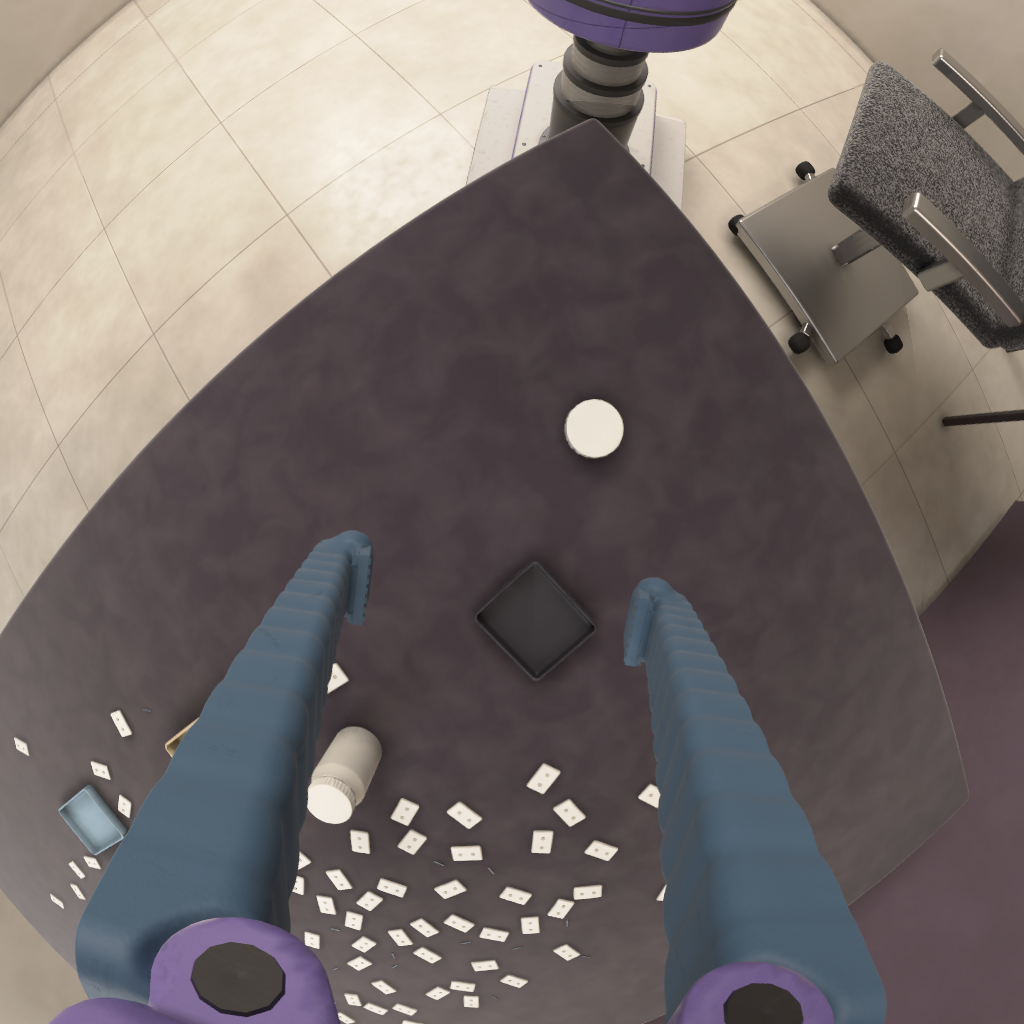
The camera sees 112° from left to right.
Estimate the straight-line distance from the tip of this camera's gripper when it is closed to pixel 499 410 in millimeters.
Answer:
224

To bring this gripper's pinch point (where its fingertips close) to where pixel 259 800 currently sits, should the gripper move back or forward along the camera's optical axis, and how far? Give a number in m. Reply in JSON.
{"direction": "back", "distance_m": 0.233}

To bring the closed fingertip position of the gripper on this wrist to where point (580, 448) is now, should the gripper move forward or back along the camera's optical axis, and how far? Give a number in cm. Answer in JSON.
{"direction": "forward", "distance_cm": 16.3}

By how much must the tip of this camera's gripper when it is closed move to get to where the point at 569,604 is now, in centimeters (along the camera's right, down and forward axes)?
(6.0, 3.8, 18.5)

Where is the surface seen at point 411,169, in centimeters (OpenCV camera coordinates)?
(-26.2, -89.2, 115.3)

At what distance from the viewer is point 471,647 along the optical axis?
49.0 centimetres

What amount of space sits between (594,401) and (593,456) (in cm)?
5.0

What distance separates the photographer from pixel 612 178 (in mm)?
455

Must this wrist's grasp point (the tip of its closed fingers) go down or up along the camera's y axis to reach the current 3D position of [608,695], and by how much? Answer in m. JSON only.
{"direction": "down", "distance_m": 0.133}

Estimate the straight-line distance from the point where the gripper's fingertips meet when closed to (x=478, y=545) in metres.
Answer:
0.19

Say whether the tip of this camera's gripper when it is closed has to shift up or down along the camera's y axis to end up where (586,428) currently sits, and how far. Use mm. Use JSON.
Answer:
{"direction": "up", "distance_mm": 123}

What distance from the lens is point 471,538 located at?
0.48 metres

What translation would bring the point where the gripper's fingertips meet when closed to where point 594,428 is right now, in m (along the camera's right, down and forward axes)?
(0.080, -0.123, 0.162)

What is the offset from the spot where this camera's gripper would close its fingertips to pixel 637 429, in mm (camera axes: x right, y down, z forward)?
(123, -125, 176)

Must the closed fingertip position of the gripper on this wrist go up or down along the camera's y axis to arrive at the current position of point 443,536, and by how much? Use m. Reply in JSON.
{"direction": "up", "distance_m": 0.026}

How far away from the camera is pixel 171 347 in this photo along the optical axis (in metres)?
1.18

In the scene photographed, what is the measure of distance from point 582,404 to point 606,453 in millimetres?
49

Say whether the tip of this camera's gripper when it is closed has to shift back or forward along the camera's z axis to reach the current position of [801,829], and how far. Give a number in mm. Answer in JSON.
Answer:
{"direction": "back", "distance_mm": 226}

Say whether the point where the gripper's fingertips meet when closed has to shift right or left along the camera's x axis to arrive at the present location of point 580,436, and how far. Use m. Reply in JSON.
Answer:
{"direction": "right", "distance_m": 0.068}

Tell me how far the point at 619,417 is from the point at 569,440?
0.05m
